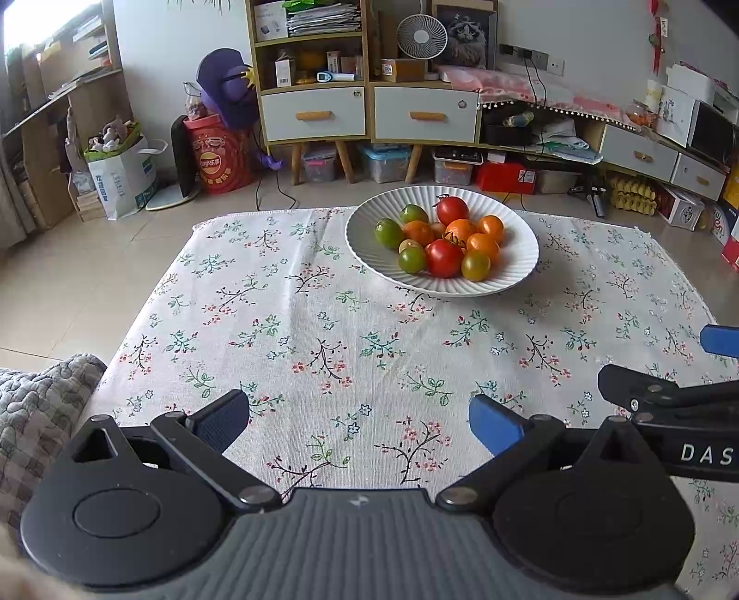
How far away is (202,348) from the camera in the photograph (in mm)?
299

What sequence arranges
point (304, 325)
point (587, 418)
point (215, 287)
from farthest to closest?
1. point (215, 287)
2. point (304, 325)
3. point (587, 418)

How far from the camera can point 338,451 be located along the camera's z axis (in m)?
0.23

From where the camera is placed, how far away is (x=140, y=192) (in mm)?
1219

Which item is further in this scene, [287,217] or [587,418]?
[287,217]

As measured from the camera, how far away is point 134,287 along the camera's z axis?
35.35 inches

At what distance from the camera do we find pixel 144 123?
1.20 metres

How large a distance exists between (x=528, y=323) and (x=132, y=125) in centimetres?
163.2

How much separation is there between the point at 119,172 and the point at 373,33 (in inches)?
44.01

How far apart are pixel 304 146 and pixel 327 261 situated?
38.38 inches

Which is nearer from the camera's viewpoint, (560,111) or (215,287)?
(215,287)

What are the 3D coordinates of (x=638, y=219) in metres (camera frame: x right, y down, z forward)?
(1.216, -0.422, 1.088)

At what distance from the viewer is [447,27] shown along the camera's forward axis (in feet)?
2.99

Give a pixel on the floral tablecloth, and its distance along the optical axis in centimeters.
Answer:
(324, 323), 31.5 centimeters

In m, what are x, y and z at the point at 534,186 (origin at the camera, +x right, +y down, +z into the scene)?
(0.673, -0.497, 1.131)

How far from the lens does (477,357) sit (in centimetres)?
27.8

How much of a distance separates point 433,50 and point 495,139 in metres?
0.38

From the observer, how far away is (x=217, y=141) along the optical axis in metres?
1.10

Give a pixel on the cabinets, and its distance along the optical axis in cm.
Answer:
(370, 111), 99.4 cm
